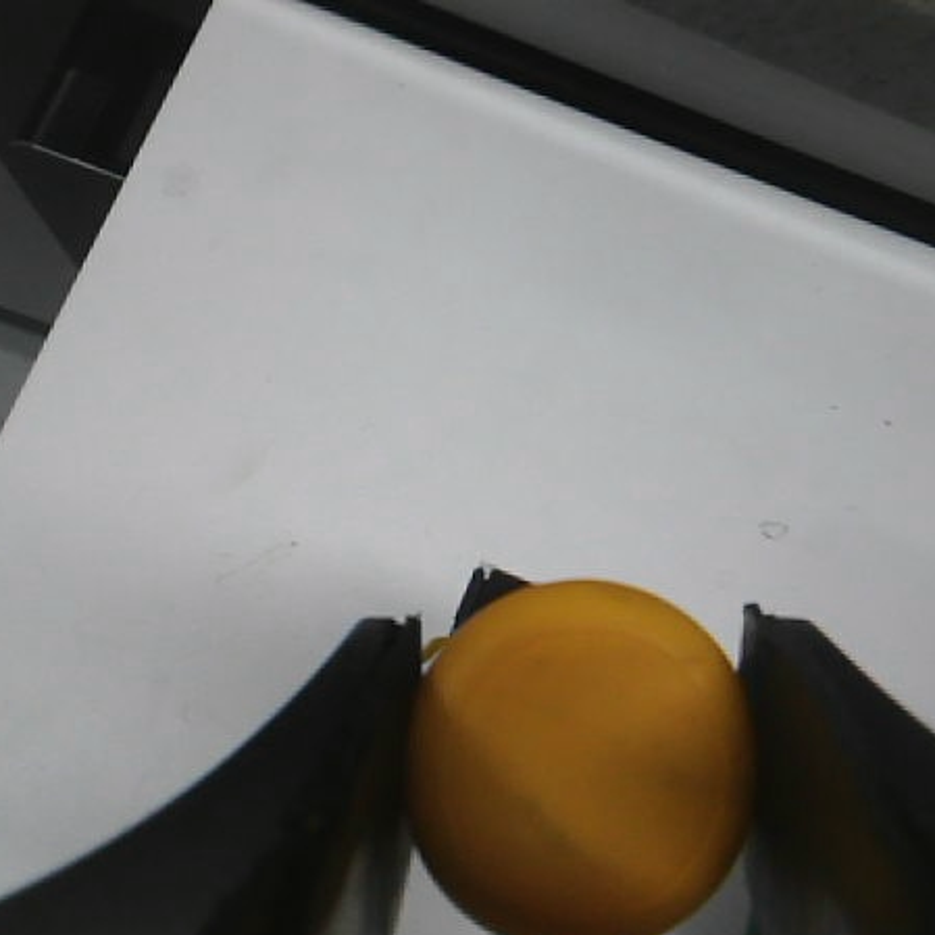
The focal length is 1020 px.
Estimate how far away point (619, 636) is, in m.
0.110
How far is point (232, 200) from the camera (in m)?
0.324
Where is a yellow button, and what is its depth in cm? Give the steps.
Location: (582, 748)
Opposite edges: (409, 767), (752, 767)
Size in the image = 752 - 409 = 343 px
True size ≈ 3.6 cm
Distance = focal length × true size / size in the image = 1020 × 3.6 / 343 = 10.7 cm
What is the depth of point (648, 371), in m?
0.335
